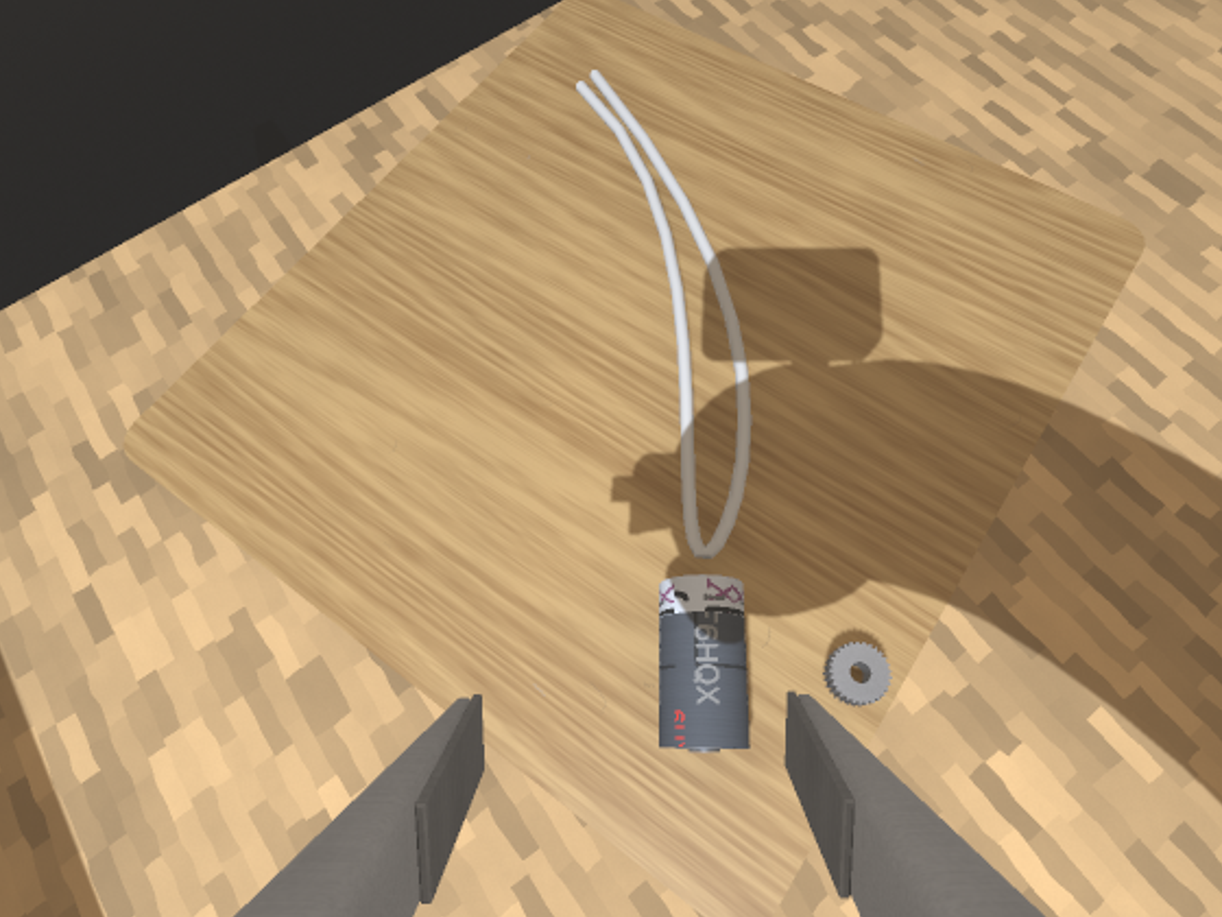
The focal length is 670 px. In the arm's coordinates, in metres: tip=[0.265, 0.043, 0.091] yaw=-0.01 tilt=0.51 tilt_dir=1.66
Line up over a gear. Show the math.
Gear: at (869, 669)
Where the gripper would land: (654, 738)
Error right in the picture ≈ 0.083 m
Error up in the picture ≈ 0.025 m
Picture right, in the arm's axes = (cos(yaw), sin(yaw)) = (cos(-0.01), sin(-0.01)) = (1.000, -0.010)
Picture up, in the arm's axes = (-sin(yaw), cos(yaw)) = (0.010, 1.000)
Move = error right × picture right + error up × picture up = 0.083 × (1.000, -0.010) + 0.025 × (0.010, 1.000) = (0.083, 0.024) m
Target = tip + move = (0.265, 0.043) + (0.083, 0.024) = (0.348, 0.067) m
Length of the move = √(0.083² + 0.024²) = 0.086 m
Lined up to begin with (within 0.02 m)? 0.086 ≥ 0.02, so no
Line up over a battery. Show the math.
Battery: at (703, 664)
Where the gripper would land: (654, 738)
Error right in the picture ≈ 0.019 m
Error up in the picture ≈ 0.024 m
Picture right, in the arm's axes = (cos(yaw), sin(yaw)) = (cos(-0.01), sin(-0.01)) = (1.000, -0.010)
Picture up, in the arm's axes = (-sin(yaw), cos(yaw)) = (0.010, 1.000)
Move = error right × picture right + error up × picture up = 0.019 × (1.000, -0.010) + 0.024 × (0.010, 1.000) = (0.019, 0.024) m
Target = tip + move = (0.265, 0.043) + (0.019, 0.024) = (0.284, 0.067) m
Length of the move = √(0.019² + 0.024²) = 0.031 m
Lined up to begin with (within 0.02 m)? 0.031 ≥ 0.02, so no
